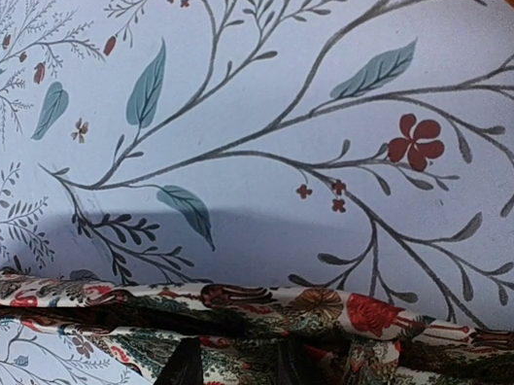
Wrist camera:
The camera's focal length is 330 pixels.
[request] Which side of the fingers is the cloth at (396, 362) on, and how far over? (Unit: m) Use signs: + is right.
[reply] +0.043
